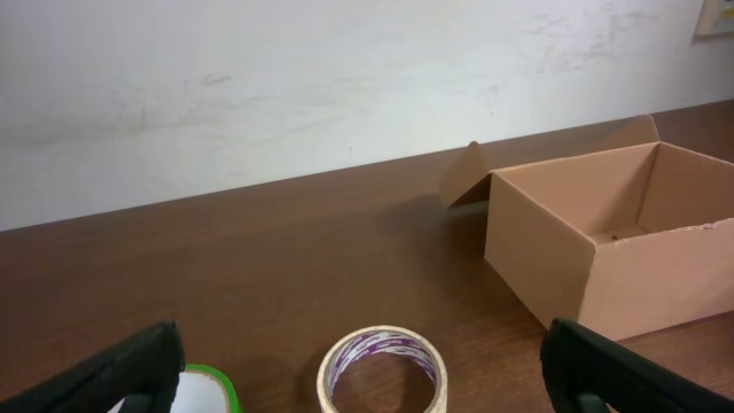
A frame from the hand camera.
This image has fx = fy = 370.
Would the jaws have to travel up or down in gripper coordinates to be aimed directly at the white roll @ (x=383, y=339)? To aim directly at the white roll @ (x=383, y=339), the end effector must shift, in its own frame, down.
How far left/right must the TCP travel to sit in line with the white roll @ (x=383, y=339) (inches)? 0.5 inches to the right to line up with the white roll @ (x=383, y=339).
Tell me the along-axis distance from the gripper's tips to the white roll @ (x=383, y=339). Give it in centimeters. Approximately 14.9 centimeters.
